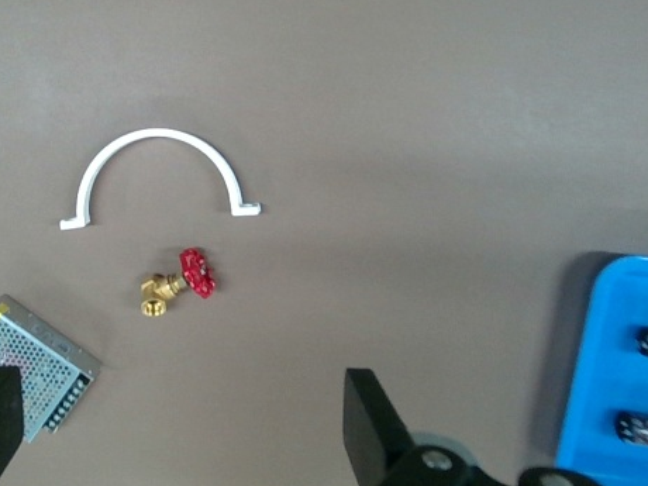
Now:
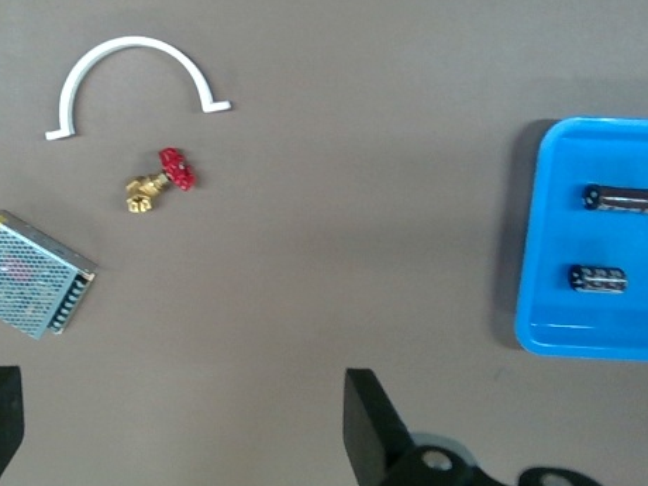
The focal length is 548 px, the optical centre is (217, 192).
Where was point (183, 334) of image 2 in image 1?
[189, 446]
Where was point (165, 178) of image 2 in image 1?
[184, 282]
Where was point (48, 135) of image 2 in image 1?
[62, 224]
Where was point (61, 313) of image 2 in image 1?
[58, 413]
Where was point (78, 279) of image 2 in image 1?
[80, 379]
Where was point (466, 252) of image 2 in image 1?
[504, 386]
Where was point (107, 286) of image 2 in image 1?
[110, 387]
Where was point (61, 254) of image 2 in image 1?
[64, 351]
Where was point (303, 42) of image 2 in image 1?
[345, 148]
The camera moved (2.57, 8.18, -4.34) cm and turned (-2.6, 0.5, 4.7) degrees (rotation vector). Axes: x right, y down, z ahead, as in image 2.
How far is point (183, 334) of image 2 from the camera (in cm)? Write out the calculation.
Same point in image 1: (189, 446)
Lens distortion: small
With the camera's turn undone = (189, 446) rotated by (2.6, -0.5, -4.7) degrees = (204, 418)
Disparity in y = 418 - 334 = 84 px
Pixels from centre = 418 - 192 = 226 px
Depth = (focal length * move down - pixels from centre * move ahead) / disparity = (548 * 8.18 - 226 * (-4.34)) / 84 = (4482.64 - (-980.84)) / 84 = 5463.48 / 84 = 65.0 cm
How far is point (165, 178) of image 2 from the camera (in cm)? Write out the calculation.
Same point in image 1: (184, 282)
Lens distortion: small
With the camera's turn undone = (184, 282) rotated by (2.6, -0.5, -4.7) degrees = (186, 259)
Disparity in y = 259 - 178 = 81 px
Pixels from centre = 259 - 192 = 67 px
Depth = (focal length * move down - pixels from centre * move ahead) / disparity = (548 * 8.18 - 67 * (-4.34)) / 81 = (4482.64 - (-290.78)) / 81 = 4773.42 / 81 = 58.9 cm
